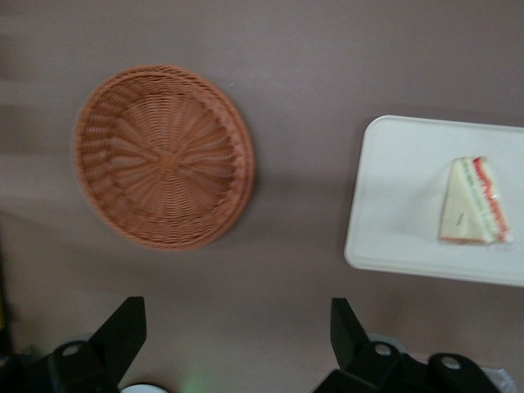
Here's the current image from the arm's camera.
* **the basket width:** 28.8 cm
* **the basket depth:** 53.6 cm
